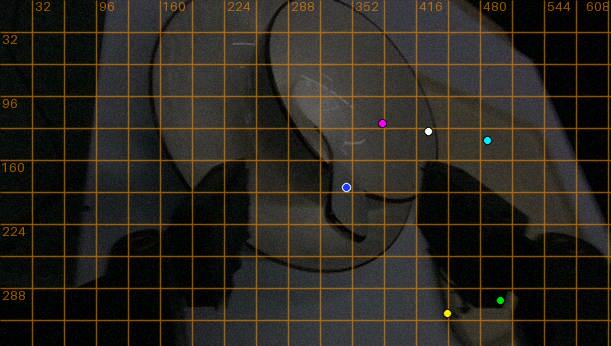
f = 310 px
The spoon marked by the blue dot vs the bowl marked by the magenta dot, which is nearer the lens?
the spoon
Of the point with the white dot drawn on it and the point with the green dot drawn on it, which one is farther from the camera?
the point with the white dot drawn on it
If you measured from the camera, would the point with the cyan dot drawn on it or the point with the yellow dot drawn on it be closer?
the point with the yellow dot drawn on it
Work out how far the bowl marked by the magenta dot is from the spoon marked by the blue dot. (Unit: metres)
0.098 m
